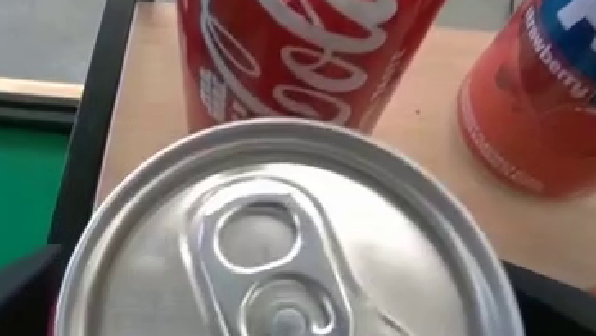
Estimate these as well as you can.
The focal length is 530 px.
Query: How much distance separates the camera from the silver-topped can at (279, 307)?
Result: around 0.075 metres
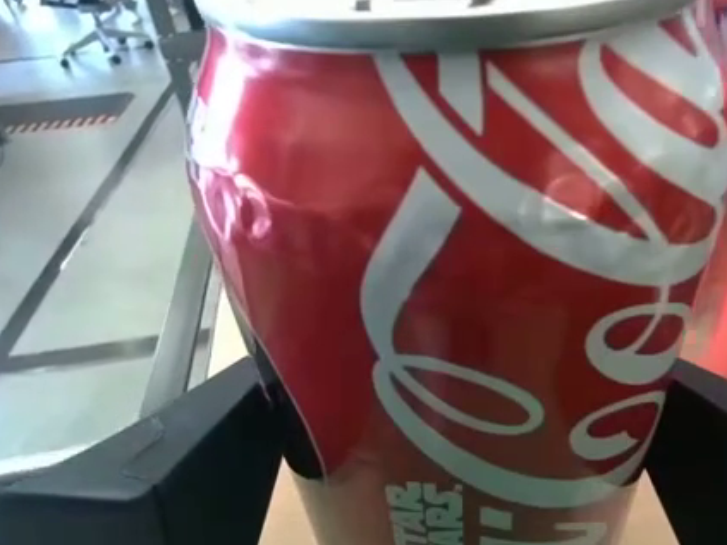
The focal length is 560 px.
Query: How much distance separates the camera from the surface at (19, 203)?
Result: around 2.520 metres
